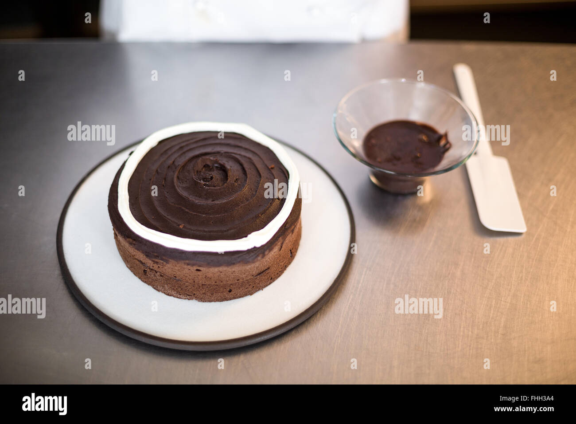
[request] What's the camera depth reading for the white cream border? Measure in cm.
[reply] 62.2 cm.
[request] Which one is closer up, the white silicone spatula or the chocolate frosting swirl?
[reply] The chocolate frosting swirl.
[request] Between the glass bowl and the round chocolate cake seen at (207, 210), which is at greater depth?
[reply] The glass bowl.
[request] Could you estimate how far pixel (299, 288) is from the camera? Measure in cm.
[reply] 68.1 cm.
